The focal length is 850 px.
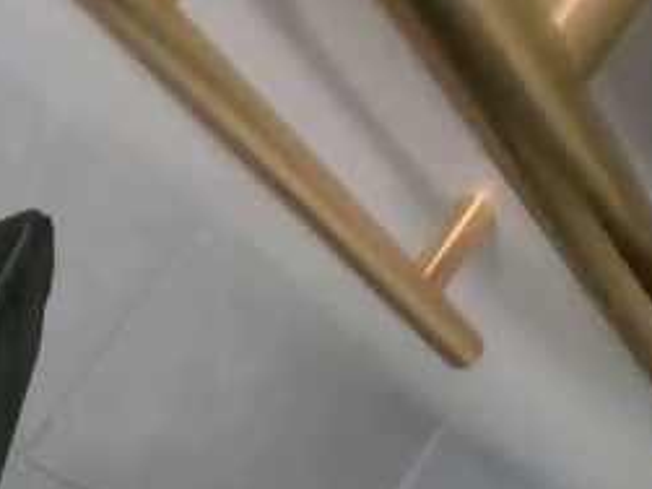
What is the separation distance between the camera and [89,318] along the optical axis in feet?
1.90

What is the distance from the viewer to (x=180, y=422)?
0.66m

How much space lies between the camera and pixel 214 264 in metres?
0.62

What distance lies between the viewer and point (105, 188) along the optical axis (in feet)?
1.80

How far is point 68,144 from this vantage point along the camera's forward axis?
1.717ft

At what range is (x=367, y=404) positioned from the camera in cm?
77.9

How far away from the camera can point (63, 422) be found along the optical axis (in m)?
0.60

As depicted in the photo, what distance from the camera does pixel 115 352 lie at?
1.968 feet

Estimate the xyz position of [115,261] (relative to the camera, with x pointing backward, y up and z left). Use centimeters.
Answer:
(-57.3, -1.1, 14.2)

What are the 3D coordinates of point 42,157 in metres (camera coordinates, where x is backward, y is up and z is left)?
(-0.517, 0.053, 0.172)

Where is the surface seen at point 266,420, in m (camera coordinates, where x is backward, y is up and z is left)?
(-0.711, -0.146, 0.051)

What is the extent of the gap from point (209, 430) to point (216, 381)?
45 mm

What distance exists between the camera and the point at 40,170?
51.9cm
